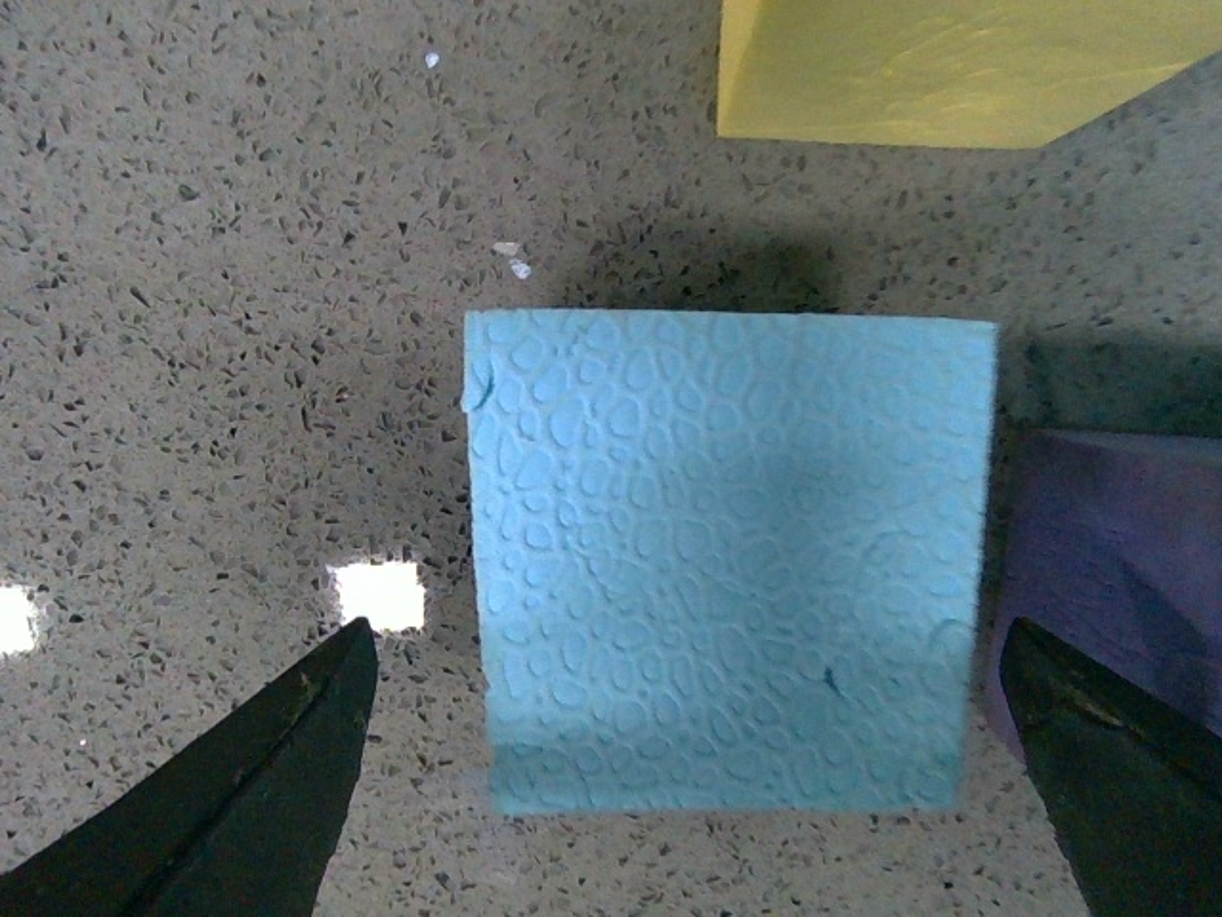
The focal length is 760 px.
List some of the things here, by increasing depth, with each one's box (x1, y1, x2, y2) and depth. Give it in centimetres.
1. light blue block: [464, 309, 997, 814], 8.1 cm
2. yellow block: [718, 0, 1222, 149], 10.2 cm
3. purple block: [985, 432, 1222, 758], 10.3 cm

